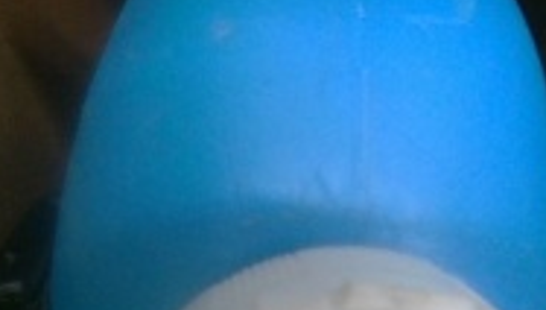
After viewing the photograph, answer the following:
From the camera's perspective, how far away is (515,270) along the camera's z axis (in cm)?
7.6

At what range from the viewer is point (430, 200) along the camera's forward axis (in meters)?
0.071

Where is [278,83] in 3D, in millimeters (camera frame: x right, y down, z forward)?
(0, -8, 69)

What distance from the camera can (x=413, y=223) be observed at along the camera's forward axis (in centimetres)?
7.0

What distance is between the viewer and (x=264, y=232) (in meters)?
0.067

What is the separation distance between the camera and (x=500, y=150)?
0.247 feet

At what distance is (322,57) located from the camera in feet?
0.229

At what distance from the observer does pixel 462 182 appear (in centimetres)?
7.3

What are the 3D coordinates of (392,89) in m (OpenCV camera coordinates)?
(0.013, -0.007, 0.071)

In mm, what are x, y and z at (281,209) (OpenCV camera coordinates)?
(1, 6, 67)

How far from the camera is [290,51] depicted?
0.229 ft

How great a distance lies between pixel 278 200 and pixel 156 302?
0.70 inches

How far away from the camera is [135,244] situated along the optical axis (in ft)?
0.228
